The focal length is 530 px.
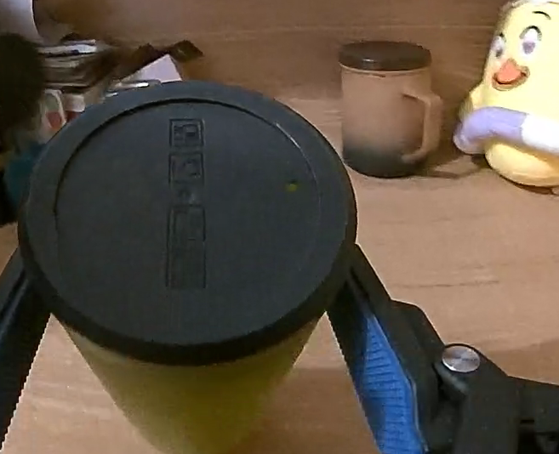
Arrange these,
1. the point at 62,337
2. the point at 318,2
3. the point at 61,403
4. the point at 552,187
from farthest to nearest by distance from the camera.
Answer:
the point at 318,2 → the point at 552,187 → the point at 62,337 → the point at 61,403

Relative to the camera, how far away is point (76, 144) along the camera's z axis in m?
0.10

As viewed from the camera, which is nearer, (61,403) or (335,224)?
(335,224)

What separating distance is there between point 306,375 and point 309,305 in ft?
0.69

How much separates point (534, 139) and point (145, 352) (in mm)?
386

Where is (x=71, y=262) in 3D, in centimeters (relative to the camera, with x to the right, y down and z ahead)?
(-3.6, 0.7, 8.8)

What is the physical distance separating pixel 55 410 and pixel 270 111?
0.22 meters

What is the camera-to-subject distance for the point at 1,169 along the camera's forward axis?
40.5 cm

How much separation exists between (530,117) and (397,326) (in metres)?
0.36

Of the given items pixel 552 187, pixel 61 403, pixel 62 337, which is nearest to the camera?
pixel 61 403

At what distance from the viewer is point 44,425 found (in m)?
0.24

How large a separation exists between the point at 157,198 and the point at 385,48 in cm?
44.2

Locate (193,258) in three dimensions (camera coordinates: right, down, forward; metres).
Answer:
(-0.015, 0.005, 0.090)

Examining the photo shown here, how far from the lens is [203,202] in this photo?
96 millimetres

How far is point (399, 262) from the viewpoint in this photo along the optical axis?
14.89 inches

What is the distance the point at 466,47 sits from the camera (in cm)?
51.9

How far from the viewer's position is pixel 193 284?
8.7cm

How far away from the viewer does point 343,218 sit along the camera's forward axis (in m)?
0.10

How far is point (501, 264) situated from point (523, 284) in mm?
29

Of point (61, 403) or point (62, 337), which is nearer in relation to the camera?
point (61, 403)

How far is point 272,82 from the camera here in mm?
545

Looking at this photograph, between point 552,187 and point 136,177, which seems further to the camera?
point 552,187

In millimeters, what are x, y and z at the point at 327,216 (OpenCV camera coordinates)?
(9, -2, 97)
